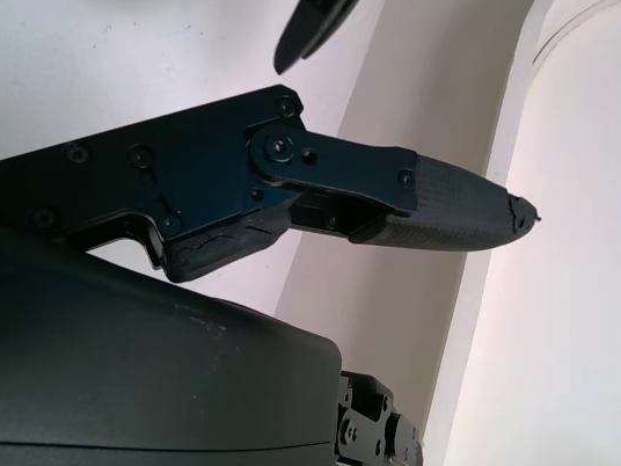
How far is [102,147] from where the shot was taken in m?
0.076

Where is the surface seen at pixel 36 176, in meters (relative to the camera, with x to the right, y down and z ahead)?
(-0.043, -0.009, 0.072)

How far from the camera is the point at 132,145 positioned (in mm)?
78

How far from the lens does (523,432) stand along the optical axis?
0.678 m

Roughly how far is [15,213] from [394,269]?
694 millimetres

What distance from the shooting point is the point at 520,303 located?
0.722 metres

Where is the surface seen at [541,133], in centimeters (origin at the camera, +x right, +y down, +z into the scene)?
(41.0, -17.6, 80.0)

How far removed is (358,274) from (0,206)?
696 mm

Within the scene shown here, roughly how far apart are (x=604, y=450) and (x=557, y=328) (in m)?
0.177

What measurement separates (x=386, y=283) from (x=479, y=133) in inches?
12.12

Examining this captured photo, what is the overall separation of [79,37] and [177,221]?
21.3 cm

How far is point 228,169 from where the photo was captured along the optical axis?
84mm

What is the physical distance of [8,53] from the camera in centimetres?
20.9

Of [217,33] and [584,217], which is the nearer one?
[217,33]

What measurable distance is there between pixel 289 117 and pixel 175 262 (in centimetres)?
3.6

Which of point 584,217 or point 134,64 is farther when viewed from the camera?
point 584,217

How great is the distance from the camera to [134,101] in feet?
0.977

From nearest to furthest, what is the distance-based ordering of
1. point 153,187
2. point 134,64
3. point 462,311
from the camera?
point 153,187 < point 134,64 < point 462,311

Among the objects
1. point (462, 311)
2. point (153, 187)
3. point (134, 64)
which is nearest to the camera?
point (153, 187)

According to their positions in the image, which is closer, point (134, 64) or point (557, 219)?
point (134, 64)

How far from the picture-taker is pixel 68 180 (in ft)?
0.241

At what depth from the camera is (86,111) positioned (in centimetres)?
26.4

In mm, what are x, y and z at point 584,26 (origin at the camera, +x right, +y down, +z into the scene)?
(512, -386, 836)
